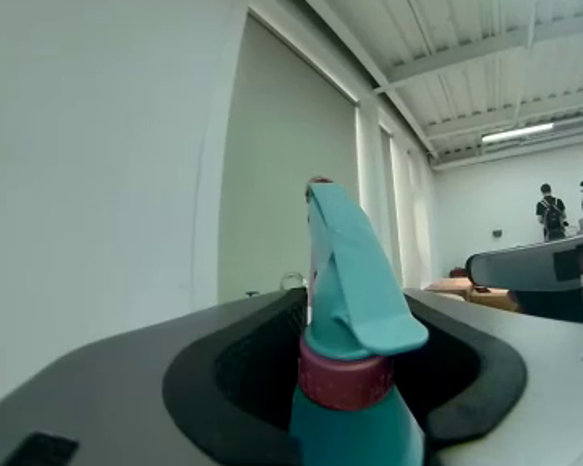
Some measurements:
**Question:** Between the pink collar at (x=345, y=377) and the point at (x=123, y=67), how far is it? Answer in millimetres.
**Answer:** 970 mm

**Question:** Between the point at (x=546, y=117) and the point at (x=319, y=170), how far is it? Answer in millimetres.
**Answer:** 4181 mm

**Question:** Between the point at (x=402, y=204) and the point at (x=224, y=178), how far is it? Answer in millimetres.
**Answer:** 2468 mm

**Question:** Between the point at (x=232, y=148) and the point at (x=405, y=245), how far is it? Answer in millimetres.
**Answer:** 2504 mm

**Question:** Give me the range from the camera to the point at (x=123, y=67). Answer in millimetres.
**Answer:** 624 mm

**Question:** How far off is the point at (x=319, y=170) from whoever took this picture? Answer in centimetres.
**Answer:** 174.6 cm

